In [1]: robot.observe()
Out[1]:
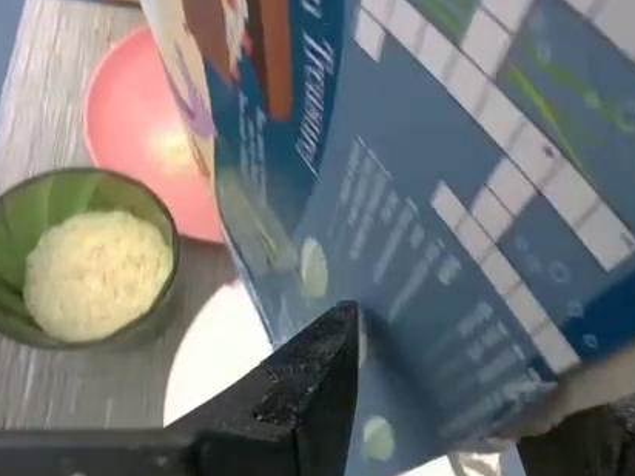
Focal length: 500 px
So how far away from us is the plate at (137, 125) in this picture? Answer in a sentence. Its depth is about 15.0 inches.
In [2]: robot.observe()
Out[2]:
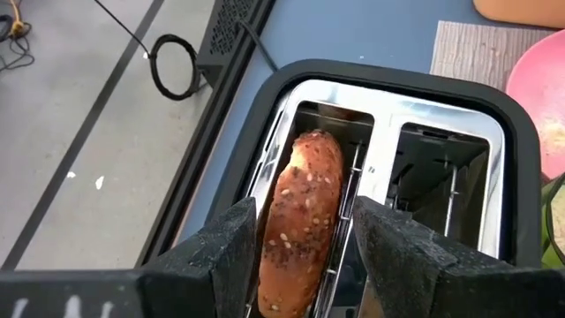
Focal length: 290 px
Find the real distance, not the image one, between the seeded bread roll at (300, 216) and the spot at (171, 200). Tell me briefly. Around 9.3 inches, point to point.
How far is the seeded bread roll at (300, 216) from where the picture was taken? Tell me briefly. Roughly 4.0 inches.
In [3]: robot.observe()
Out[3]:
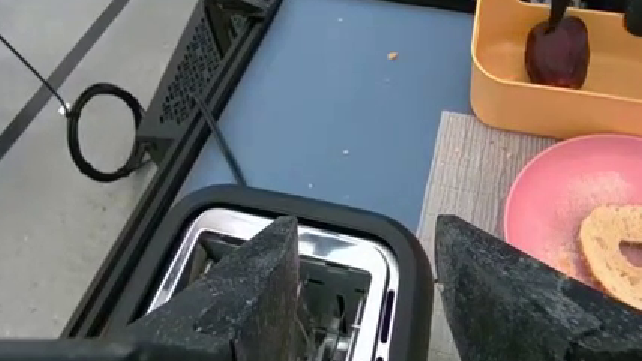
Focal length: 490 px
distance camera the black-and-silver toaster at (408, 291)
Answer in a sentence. It's roughly 8.0 inches from the lens.
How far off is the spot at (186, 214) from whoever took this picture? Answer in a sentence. The spot at (186, 214) sits about 8.9 inches away.
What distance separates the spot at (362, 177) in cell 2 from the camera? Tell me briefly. About 4.4 inches.
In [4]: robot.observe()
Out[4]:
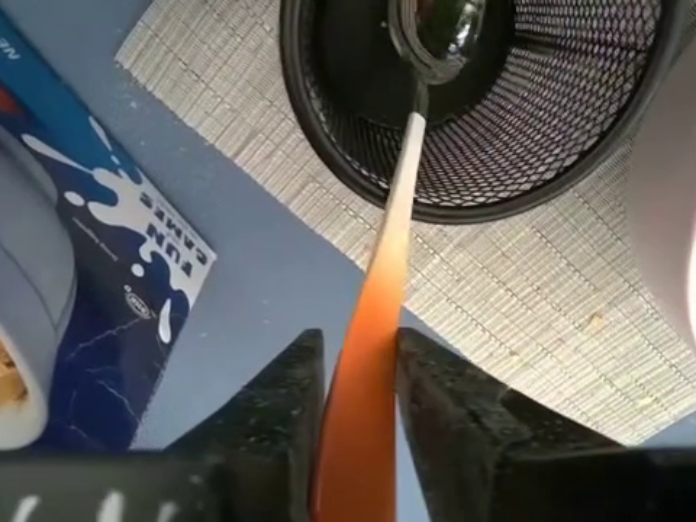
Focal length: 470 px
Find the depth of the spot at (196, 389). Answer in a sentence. The depth is 10.7 inches.
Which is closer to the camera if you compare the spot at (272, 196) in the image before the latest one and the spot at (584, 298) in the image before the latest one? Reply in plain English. The spot at (584, 298) in the image before the latest one, by the look of it.
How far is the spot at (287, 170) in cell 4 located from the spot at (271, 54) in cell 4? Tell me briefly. Just about 2.0 inches.
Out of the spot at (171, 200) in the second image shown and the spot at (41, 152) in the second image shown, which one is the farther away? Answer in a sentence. The spot at (41, 152) in the second image shown is deeper.
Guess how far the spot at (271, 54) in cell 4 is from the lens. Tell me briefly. About 7.7 inches from the camera.
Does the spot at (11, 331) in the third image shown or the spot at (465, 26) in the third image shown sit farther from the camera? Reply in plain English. The spot at (11, 331) in the third image shown, by depth.
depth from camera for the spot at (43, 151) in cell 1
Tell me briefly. Somewhere near 14.8 inches.
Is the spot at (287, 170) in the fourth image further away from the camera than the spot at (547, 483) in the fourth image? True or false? True.
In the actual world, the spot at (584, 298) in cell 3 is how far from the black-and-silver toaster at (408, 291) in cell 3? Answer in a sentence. My estimate is 5.4 inches.
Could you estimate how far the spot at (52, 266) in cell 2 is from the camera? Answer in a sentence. I'd say 47.9 inches.
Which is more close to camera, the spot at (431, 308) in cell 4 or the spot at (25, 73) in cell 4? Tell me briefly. Should be the spot at (25, 73) in cell 4.
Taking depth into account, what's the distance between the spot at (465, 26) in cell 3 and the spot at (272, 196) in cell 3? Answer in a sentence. I'd say 15.5 inches.
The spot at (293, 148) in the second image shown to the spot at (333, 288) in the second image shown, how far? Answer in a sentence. It comes to 2.2 inches.
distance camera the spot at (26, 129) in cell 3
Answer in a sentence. It's 63.9 inches away.
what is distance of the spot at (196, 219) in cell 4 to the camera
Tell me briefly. About 8.9 inches from the camera.
